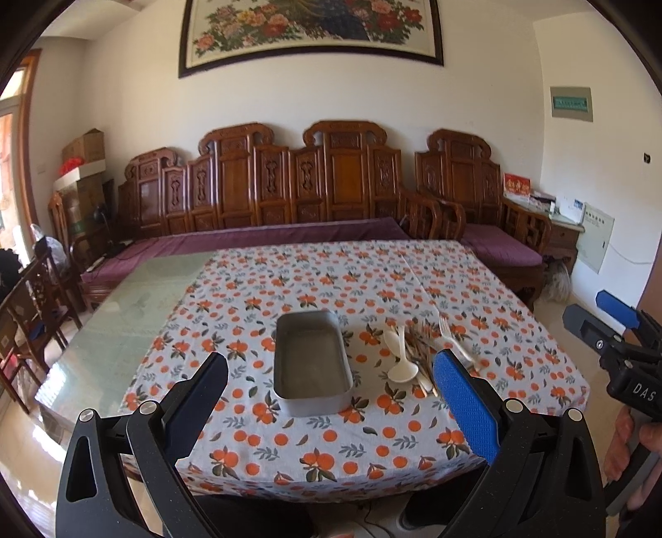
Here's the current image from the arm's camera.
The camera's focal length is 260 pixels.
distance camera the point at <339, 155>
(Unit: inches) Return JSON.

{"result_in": 56.4}

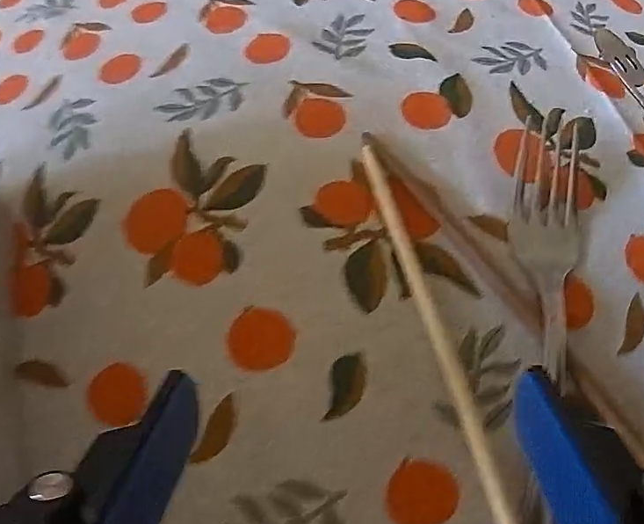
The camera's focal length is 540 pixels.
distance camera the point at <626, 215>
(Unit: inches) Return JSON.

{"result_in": 7.3}

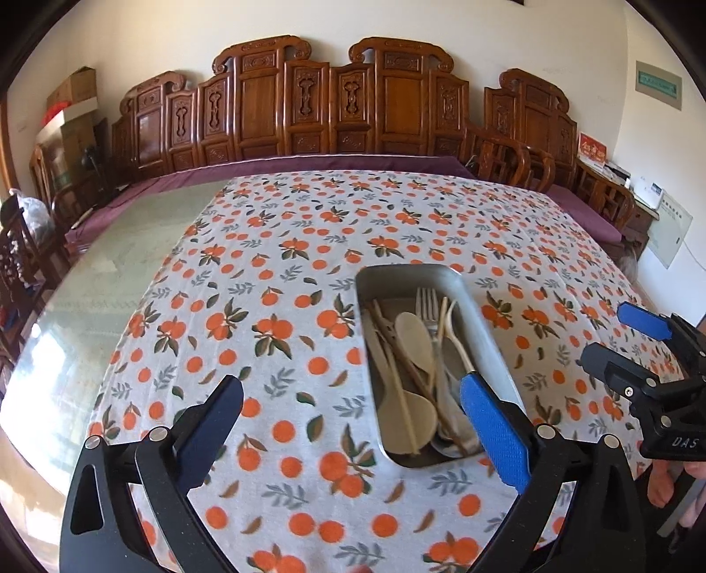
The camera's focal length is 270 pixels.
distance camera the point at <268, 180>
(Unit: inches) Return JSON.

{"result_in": 24.7}

